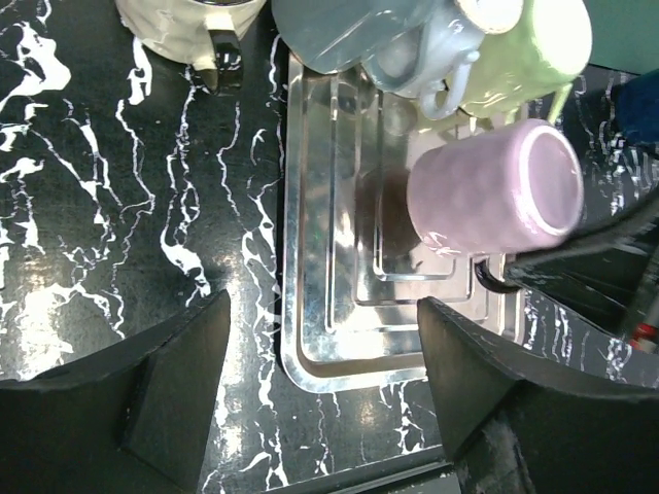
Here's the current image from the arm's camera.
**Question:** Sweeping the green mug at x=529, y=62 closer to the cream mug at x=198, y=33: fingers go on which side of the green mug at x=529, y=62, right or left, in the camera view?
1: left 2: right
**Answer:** 2

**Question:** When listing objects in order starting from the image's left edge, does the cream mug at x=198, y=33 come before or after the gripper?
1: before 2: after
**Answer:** 1

